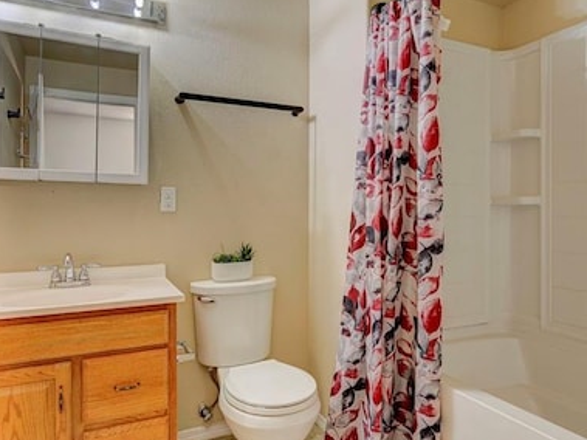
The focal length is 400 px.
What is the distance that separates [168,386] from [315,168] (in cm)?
131

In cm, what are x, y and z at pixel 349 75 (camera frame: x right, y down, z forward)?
(27, -70, 196)

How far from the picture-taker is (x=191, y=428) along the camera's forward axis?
2010 millimetres

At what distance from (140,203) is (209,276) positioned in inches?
19.5

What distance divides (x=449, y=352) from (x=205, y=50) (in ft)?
6.43

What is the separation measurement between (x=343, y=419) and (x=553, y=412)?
107 centimetres

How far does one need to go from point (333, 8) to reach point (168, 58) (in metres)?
0.89

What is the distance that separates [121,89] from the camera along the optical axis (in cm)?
184

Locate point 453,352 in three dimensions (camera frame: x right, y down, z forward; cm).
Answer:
(80, 66, 202)

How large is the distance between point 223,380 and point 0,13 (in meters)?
1.84

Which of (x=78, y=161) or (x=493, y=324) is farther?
(x=493, y=324)

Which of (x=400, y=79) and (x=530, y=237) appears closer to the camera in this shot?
(x=400, y=79)

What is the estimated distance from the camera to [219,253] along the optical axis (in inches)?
81.3

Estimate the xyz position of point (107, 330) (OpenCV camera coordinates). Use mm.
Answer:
(-669, 398, 1431)

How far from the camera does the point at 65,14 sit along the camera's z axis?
1796mm

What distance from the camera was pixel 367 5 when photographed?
6.04 ft

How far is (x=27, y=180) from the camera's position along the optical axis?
1702 mm

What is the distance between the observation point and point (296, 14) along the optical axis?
2281 millimetres

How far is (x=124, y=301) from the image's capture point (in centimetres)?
145

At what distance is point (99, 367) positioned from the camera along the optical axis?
1.42 meters
